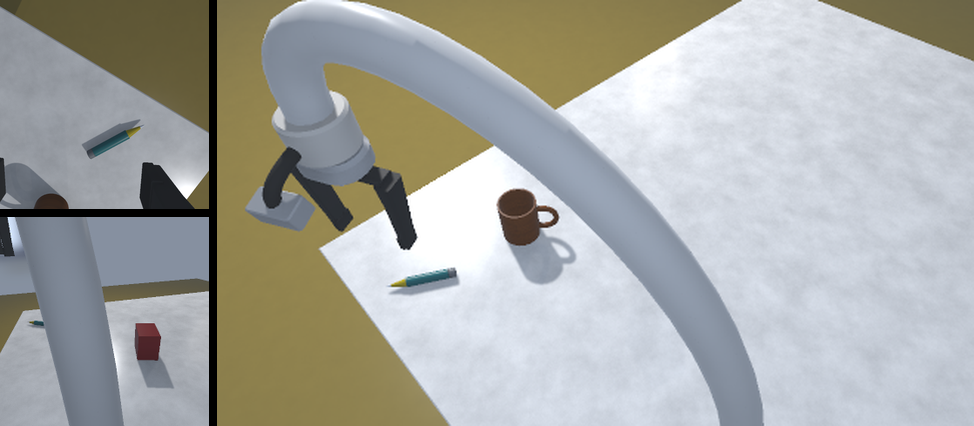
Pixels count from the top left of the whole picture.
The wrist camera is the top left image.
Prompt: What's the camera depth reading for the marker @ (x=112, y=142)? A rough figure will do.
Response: 365 mm

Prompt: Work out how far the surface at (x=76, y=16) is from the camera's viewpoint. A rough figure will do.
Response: 1191 mm

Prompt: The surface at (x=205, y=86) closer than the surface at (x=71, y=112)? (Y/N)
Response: N

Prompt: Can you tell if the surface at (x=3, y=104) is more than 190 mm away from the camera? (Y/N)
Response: Y

